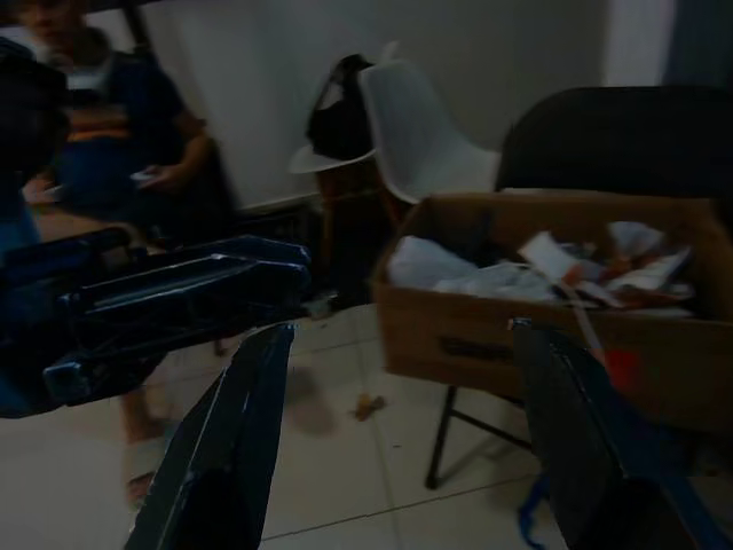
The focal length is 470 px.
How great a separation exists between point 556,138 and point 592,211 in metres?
0.165

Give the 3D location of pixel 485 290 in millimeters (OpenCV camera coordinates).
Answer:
(156, 29, 606)

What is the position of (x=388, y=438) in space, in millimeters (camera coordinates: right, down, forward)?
(54, 381, 1042)

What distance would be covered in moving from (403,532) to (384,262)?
521 mm

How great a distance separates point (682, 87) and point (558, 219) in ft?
0.913

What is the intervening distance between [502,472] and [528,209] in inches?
20.69

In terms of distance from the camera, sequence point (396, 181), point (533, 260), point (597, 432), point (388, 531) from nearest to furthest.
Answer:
point (597, 432), point (533, 260), point (388, 531), point (396, 181)

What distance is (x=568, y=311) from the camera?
541 millimetres

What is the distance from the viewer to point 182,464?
0.219 feet

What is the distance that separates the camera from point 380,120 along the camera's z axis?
4.127ft

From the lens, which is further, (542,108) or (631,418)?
(542,108)

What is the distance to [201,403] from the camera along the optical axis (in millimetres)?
81

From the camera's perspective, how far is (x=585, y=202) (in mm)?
743

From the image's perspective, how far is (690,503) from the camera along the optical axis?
6.0 centimetres

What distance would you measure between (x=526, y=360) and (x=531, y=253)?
59.1 centimetres

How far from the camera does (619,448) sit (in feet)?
0.220

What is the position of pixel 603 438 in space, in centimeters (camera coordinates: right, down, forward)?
(3.6, 2.6, 7.0)

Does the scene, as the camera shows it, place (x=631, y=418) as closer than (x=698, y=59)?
Yes

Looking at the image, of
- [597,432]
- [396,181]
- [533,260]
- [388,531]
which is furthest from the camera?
[396,181]

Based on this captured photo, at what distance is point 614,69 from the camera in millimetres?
843

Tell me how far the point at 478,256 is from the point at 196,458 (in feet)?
2.201

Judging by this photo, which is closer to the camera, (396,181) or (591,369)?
(591,369)

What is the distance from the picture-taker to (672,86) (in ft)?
2.448
